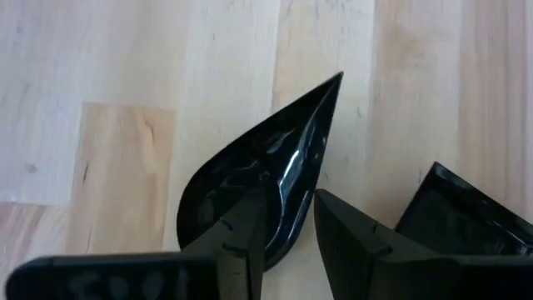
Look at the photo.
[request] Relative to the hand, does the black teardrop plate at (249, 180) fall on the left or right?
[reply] left
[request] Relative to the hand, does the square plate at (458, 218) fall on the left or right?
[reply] right
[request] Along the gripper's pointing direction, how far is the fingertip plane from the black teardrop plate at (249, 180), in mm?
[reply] 12 millimetres
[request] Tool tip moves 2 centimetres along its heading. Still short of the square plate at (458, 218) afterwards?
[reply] no
